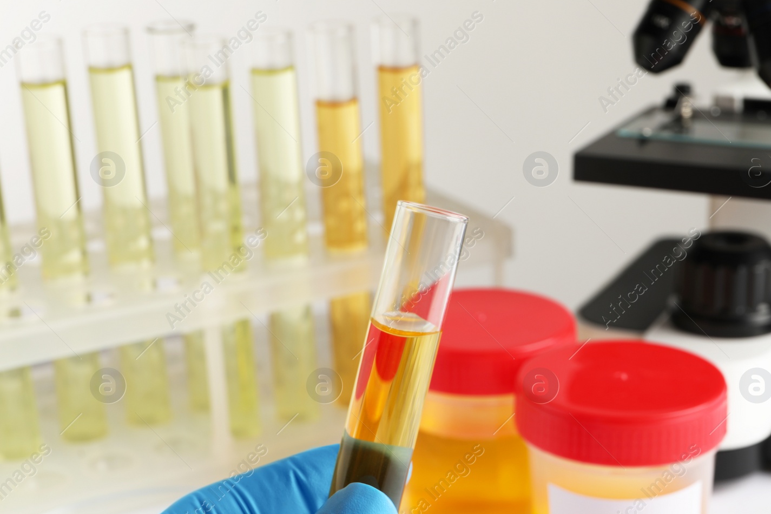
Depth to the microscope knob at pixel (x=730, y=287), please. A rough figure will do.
19 in
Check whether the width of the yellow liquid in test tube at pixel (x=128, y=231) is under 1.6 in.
Yes
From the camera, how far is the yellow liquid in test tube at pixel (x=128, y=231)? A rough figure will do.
19 in
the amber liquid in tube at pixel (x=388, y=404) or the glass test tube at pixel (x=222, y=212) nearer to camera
The amber liquid in tube
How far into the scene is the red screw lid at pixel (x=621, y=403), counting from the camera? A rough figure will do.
16 in
